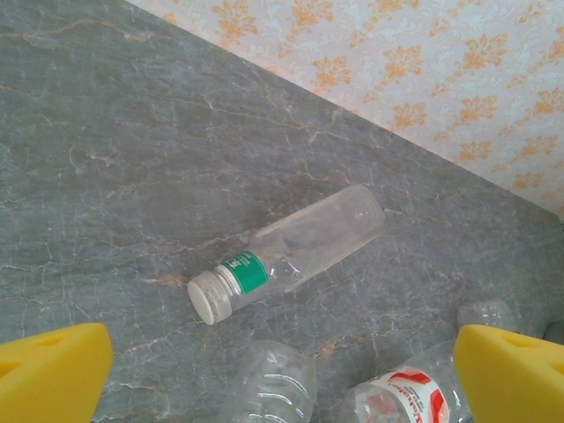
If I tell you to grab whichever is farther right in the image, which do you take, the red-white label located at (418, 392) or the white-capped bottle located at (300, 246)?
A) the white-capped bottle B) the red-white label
B
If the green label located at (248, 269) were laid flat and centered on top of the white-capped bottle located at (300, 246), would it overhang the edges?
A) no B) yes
A
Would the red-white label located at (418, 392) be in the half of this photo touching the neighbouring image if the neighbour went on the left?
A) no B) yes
A
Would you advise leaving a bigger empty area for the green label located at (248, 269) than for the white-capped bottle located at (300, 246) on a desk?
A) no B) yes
A
